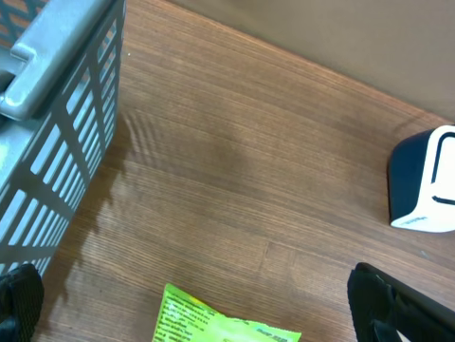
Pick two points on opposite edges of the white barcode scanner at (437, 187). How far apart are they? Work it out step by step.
Actual size ≈ 13.6 cm
Edges: (431, 231), (446, 126)
Apparent size = √((446 - 431)² + (231 - 126)²) = 106 px
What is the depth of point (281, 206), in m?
0.394
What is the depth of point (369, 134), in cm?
44.8
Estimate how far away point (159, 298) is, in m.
0.340
